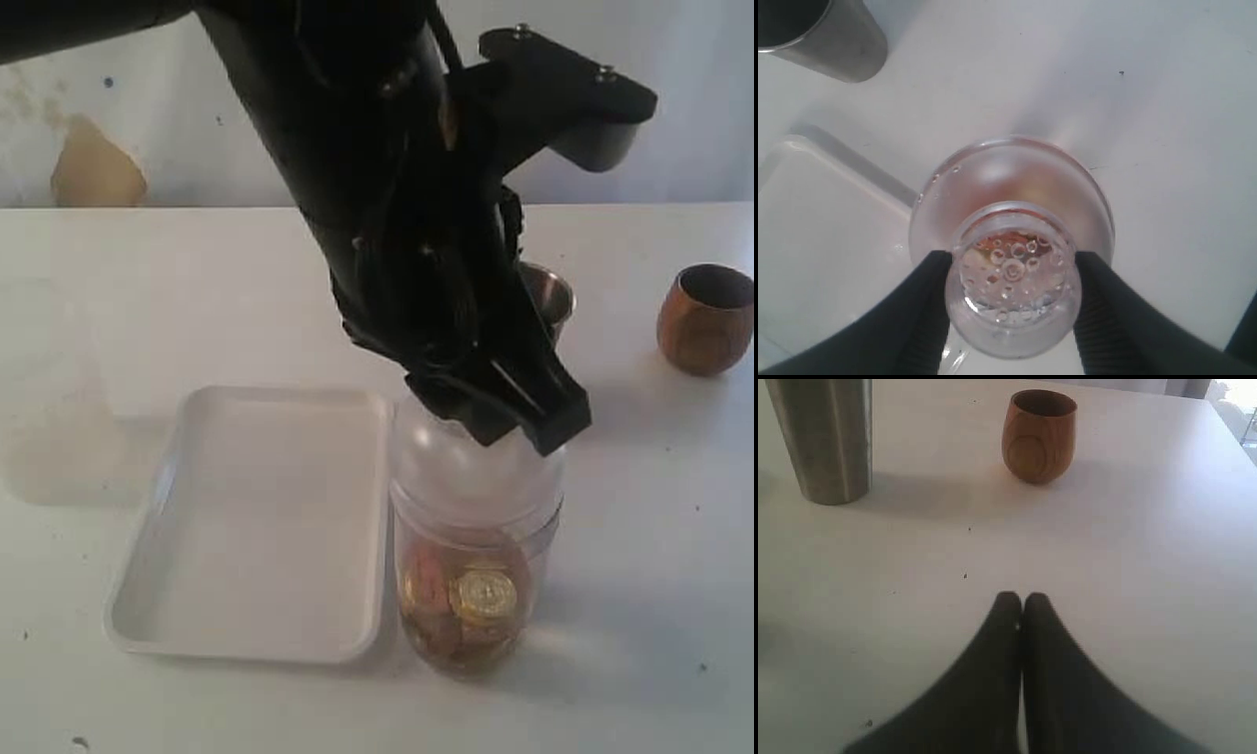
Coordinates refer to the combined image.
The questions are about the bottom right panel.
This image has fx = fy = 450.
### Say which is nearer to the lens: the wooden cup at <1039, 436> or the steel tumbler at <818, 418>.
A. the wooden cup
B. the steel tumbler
B.

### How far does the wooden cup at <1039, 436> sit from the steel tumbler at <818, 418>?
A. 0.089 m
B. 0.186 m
B.

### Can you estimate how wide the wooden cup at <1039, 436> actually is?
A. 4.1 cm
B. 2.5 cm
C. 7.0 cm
C.

